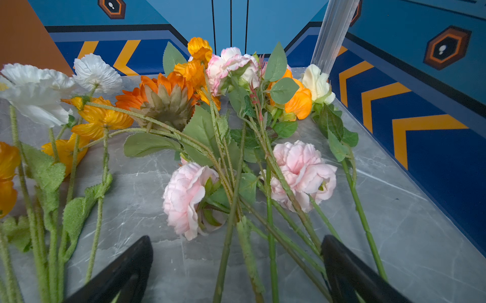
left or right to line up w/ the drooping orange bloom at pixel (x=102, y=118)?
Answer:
Left
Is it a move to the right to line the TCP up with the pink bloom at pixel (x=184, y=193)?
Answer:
No
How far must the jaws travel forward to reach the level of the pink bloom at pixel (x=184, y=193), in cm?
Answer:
Roughly 5cm
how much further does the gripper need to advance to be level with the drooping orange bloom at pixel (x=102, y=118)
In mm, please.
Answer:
Roughly 135mm
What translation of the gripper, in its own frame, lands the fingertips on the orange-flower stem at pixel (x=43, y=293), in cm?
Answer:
15cm left, 6cm down, 1cm forward
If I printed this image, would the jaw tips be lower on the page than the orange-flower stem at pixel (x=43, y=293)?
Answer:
No
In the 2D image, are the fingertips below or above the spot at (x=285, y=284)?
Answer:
Above
